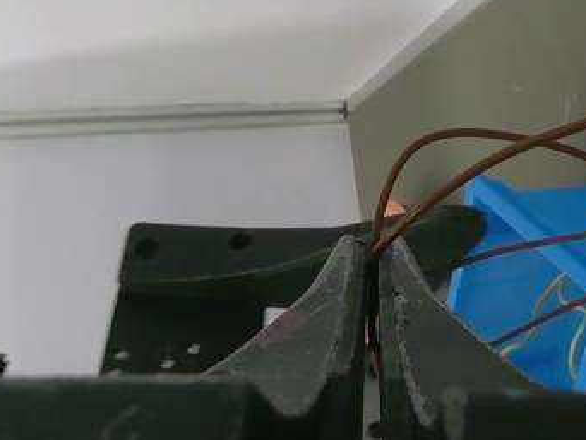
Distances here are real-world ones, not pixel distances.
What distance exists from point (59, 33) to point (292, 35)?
23.7 centimetres

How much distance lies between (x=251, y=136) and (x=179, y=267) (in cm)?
80.8

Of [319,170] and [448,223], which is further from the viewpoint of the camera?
[319,170]

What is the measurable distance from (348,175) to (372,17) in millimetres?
370

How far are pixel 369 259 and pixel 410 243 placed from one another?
6.4 centimetres

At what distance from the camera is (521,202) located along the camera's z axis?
425mm

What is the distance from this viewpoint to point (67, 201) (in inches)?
37.24

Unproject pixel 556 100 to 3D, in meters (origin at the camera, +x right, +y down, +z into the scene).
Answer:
(0.213, -0.097, 0.517)

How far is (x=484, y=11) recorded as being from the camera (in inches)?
23.81

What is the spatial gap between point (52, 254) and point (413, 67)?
52.9 cm

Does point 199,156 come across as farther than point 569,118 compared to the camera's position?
Yes

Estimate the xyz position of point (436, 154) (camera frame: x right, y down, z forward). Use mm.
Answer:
(158, -72, 728)

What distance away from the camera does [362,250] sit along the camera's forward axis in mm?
131

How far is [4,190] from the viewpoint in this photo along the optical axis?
928 millimetres

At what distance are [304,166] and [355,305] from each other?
936mm

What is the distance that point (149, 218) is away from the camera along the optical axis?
96.8cm

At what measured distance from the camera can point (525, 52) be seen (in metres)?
0.549

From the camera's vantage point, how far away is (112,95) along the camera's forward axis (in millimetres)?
900

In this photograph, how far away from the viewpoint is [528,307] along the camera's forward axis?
508 millimetres

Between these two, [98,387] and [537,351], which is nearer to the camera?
[98,387]

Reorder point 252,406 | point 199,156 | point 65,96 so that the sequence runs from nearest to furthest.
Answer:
point 252,406 < point 65,96 < point 199,156

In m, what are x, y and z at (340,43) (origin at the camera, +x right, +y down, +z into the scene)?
(0.055, -0.207, 0.775)

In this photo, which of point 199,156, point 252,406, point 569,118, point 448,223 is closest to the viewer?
point 252,406
